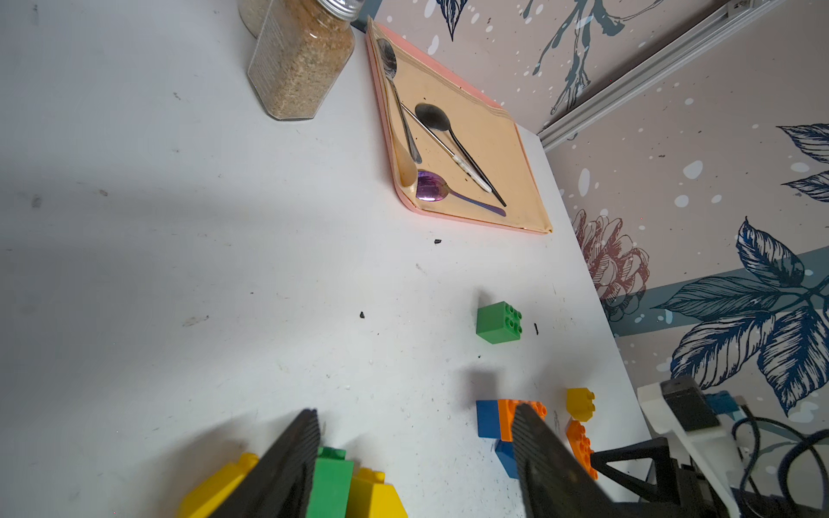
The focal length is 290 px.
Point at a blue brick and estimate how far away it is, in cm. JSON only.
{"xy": [488, 407], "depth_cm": 29.5}
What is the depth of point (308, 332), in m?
0.22
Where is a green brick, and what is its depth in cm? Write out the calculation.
Location: (499, 317)
Edge pixels: (477, 323), (521, 322)
Size in pixels = √((521 - 477)² + (323 - 322)²) = 44 px
Physical size ≈ 4.9 cm
Depth = focal length × physical size / size in pixels = 290 × 4.9 / 44 = 32.3 cm
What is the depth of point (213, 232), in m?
0.20
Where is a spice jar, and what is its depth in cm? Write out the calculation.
Location: (303, 51)
Edge pixels: (258, 40), (344, 67)
Size in pixels = √((344 - 258)² + (67 - 40)²) = 90 px
Physical size ≈ 6.6 cm
Depth = focal length × physical size / size in pixels = 290 × 6.6 / 90 = 21.3 cm
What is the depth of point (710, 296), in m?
0.59
